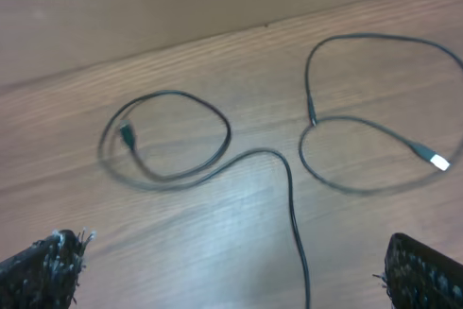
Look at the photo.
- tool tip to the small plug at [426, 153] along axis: 28.4 cm
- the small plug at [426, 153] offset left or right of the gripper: Right by 24.5 cm
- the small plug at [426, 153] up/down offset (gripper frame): Down by 11.3 cm
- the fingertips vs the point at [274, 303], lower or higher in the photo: Higher
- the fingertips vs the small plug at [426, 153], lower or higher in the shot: Lower
